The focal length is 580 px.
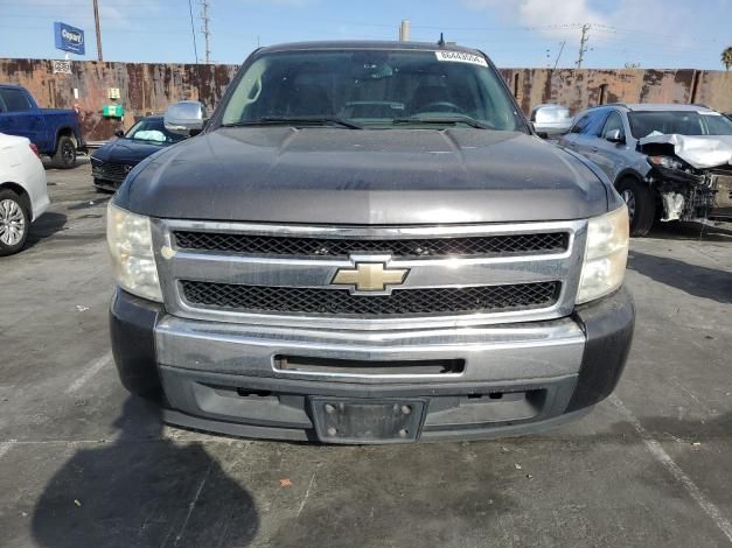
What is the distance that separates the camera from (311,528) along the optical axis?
7.52 ft

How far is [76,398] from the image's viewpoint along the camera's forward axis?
332cm

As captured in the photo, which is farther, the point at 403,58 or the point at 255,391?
the point at 403,58

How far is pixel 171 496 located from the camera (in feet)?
8.10

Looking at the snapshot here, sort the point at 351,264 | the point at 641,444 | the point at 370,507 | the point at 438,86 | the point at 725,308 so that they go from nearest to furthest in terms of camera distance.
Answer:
the point at 351,264, the point at 370,507, the point at 641,444, the point at 438,86, the point at 725,308

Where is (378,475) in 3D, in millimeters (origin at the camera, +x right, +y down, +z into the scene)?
(58, 908, 2621)

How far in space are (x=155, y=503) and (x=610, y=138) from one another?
7.89 metres

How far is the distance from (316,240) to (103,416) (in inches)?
73.6

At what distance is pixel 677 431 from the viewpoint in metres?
3.04

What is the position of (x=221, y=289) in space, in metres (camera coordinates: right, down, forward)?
(-0.53, 0.06, 2.14)

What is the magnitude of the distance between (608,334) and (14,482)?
2.57 metres

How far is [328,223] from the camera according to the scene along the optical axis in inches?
77.3

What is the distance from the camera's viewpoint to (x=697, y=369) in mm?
3816

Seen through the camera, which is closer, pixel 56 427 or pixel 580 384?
pixel 580 384

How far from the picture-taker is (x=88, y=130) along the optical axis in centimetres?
2073

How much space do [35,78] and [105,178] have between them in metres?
13.1

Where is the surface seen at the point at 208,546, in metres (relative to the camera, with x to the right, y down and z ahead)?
(-0.59, 1.03, 2.19)

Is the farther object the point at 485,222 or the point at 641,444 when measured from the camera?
the point at 641,444

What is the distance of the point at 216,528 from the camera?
2.28 meters

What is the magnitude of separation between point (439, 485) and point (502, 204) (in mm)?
1298

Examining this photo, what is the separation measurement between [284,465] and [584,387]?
1.37m

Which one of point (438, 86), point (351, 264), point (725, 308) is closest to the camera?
point (351, 264)

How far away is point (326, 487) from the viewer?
2529 millimetres
